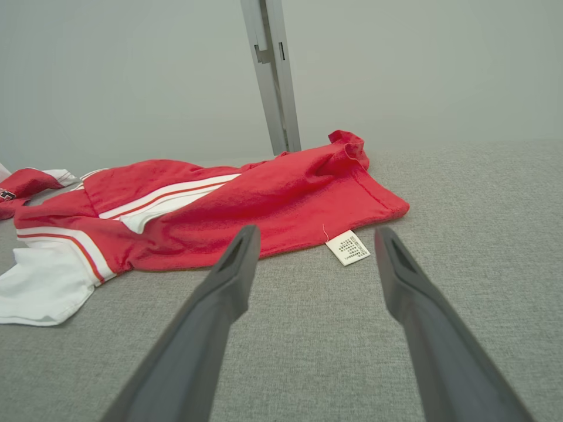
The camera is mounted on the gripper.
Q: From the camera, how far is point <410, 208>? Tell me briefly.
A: About 276 millimetres from the camera.
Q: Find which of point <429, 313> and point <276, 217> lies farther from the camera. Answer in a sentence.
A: Point <276, 217> is the farther one.
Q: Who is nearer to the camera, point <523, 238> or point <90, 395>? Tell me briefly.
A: point <90, 395>
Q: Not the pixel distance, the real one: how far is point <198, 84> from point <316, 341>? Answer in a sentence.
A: The distance is about 678 millimetres.
